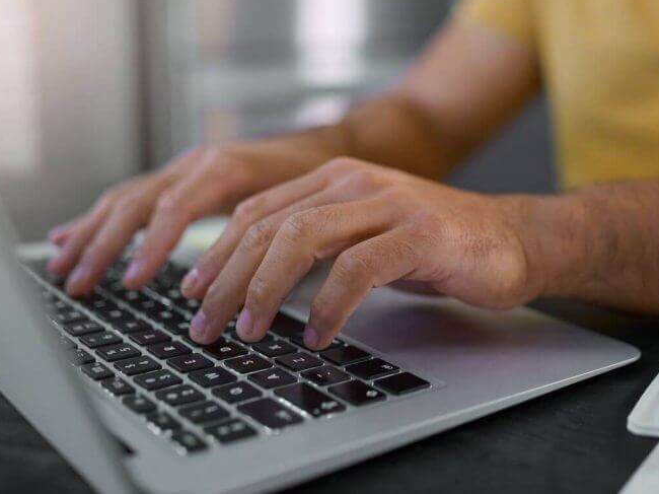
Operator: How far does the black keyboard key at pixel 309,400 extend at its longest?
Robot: 2.9 centimeters
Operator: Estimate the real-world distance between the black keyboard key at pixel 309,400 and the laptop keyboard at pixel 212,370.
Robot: 5.2 centimeters
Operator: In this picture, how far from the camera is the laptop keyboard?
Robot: 57.9 centimeters
